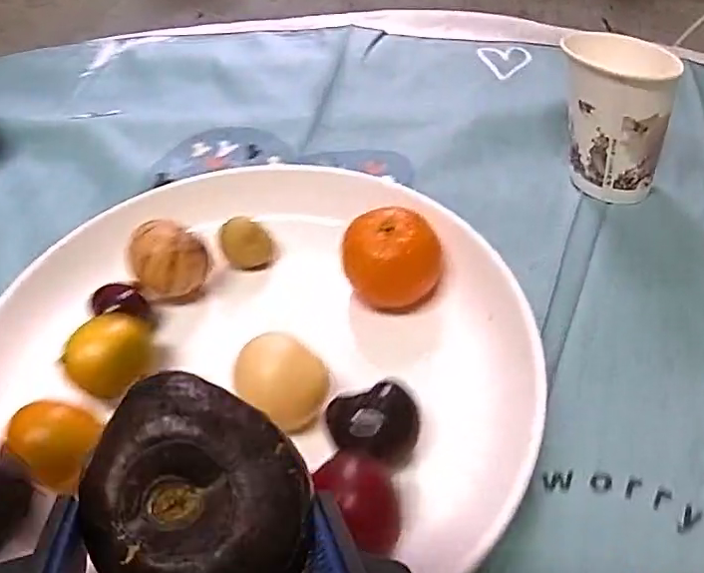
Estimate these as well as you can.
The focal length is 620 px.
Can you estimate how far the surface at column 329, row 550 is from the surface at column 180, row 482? 3.0cm
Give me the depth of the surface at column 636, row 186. 32.5cm
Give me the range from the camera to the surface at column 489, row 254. 26.7cm
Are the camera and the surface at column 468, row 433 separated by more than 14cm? yep
